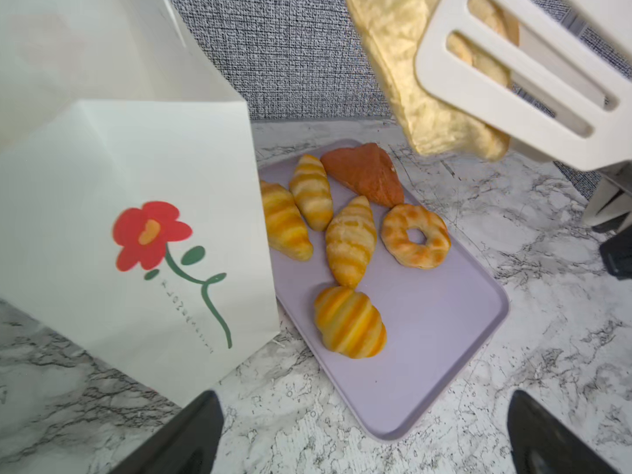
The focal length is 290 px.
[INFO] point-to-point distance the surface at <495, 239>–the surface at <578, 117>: 42.9 centimetres
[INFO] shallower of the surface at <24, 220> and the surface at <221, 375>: the surface at <24, 220>
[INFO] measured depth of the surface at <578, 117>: 8.3 centimetres
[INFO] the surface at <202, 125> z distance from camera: 12.8 centimetres
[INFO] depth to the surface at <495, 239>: 45.0 centimetres
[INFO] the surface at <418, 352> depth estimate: 33.9 centimetres
